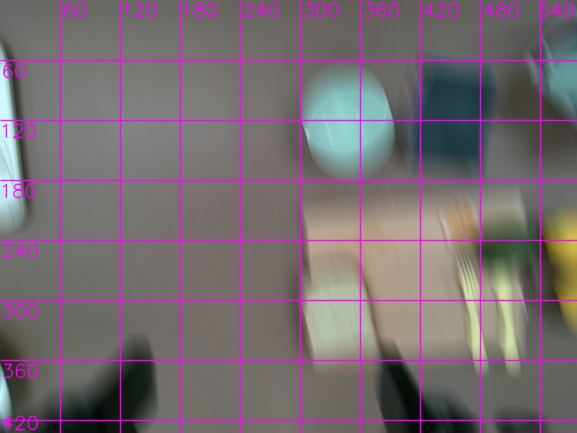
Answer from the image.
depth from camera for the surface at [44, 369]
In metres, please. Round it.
0.64

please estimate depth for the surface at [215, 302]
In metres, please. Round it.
0.61

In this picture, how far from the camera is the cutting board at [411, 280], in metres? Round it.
0.58

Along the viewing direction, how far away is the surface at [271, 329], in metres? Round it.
0.62

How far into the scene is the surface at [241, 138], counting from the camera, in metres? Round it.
0.58

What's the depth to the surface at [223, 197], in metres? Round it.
0.59

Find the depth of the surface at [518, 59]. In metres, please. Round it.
0.55

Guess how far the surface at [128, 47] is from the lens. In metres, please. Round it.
0.57

